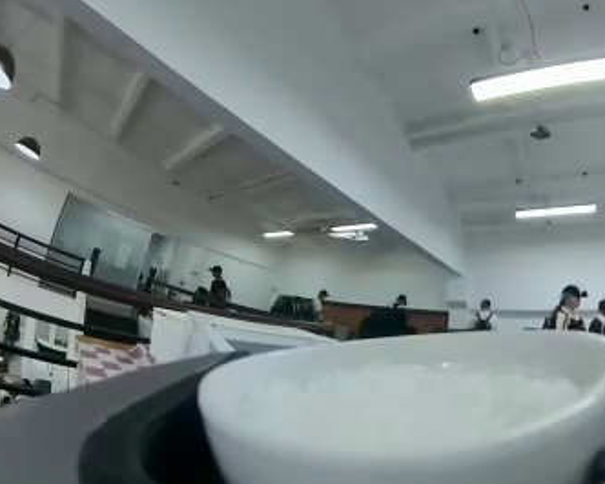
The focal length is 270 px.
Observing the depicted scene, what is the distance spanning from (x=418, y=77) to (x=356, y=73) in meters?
0.691

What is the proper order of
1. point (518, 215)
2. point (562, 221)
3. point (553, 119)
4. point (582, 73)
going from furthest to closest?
point (562, 221) > point (518, 215) > point (553, 119) > point (582, 73)

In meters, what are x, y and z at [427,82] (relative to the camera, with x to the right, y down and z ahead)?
(1.267, -1.781, 2.501)

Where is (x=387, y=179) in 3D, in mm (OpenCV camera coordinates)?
(923, -711, 2929)

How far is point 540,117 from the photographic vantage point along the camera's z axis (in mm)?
2108

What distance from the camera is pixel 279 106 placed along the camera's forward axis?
1.947m

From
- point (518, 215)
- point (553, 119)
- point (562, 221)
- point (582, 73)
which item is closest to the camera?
point (582, 73)

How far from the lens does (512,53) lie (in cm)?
173.1

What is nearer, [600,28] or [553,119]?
[600,28]

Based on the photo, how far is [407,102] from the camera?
288.1cm

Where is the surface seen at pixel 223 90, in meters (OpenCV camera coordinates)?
(-0.542, -0.921, 1.646)

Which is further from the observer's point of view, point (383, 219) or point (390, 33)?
point (383, 219)

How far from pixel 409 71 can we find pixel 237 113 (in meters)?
1.948

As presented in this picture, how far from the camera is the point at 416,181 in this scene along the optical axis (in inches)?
135.31

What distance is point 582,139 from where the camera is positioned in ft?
7.039

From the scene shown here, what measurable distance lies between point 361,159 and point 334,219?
3.699 metres

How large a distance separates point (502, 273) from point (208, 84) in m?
5.460

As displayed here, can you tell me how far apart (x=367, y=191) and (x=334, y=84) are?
1091 millimetres

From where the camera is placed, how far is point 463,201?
13.631ft

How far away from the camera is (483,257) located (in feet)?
15.348

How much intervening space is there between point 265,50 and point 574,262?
5.857 meters

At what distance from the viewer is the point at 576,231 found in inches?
138.29

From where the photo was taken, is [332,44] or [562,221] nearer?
[332,44]
